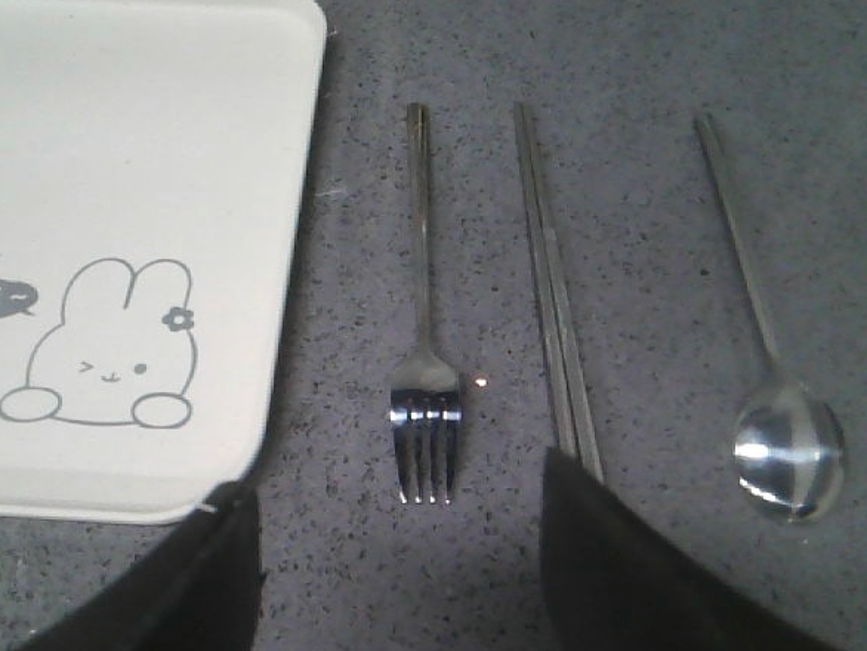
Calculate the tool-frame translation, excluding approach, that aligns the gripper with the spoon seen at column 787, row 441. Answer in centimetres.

13.2 centimetres to the right, then 5.3 centimetres down

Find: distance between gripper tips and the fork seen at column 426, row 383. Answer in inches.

about 5.6 inches

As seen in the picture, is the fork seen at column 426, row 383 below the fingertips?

no

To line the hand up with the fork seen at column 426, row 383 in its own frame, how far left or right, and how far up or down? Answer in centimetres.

0.9 centimetres to the right, then 3.8 centimetres down

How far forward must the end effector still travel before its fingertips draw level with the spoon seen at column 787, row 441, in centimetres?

about 12.5 centimetres

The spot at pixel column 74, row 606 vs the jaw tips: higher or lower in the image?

lower

